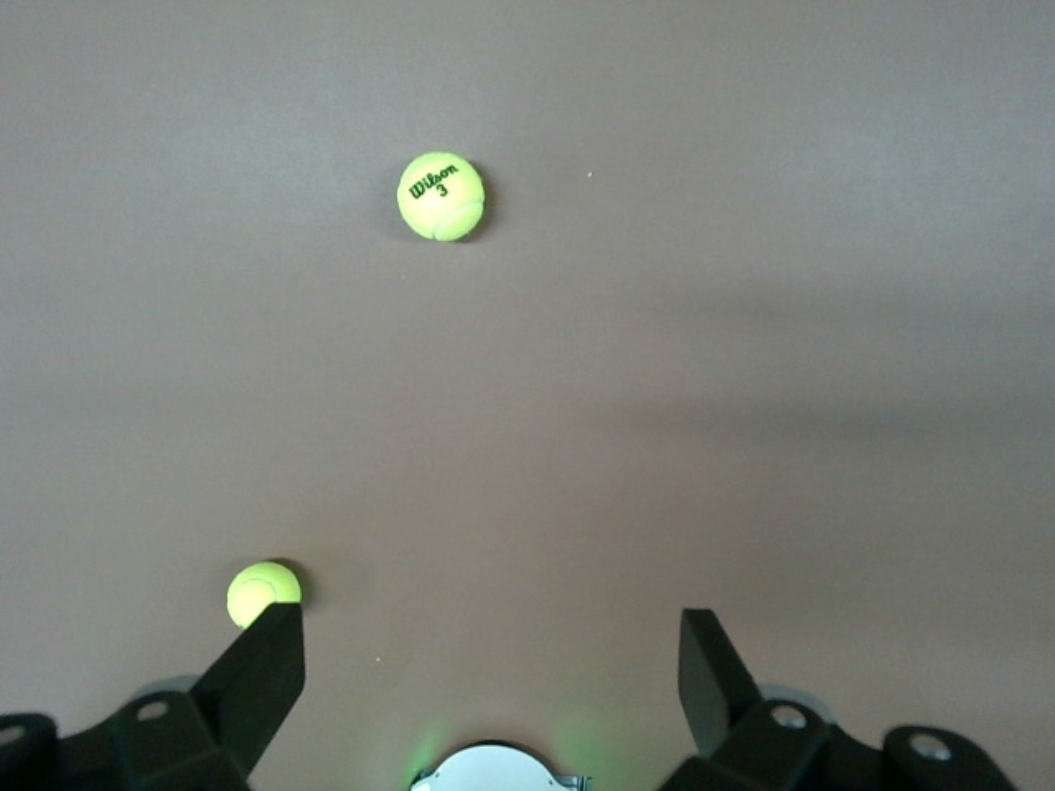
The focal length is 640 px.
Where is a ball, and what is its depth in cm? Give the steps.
Location: (440, 188)
Opposite edges: (398, 187), (484, 204)
Size in the image = √((484 − 398)² + (204 − 187)²) = 88 px
Real size ≈ 6.8 cm
Distance from the camera = focal length × real size ÷ size in the image = 640 × 6.8 ÷ 88 = 49.5 cm
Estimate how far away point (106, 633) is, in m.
0.684
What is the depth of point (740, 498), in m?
0.613
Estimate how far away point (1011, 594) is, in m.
0.629
